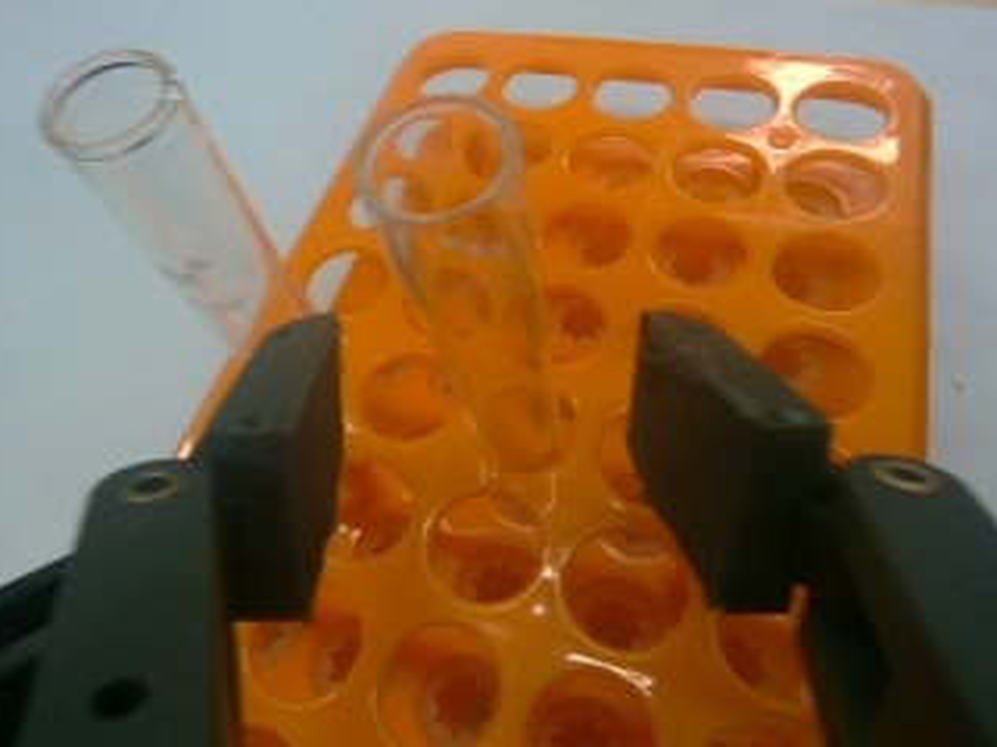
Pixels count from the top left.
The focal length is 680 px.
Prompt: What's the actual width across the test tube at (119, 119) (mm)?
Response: Close to 14 millimetres.

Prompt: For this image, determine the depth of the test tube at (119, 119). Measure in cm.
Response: The depth is 7.3 centimetres.

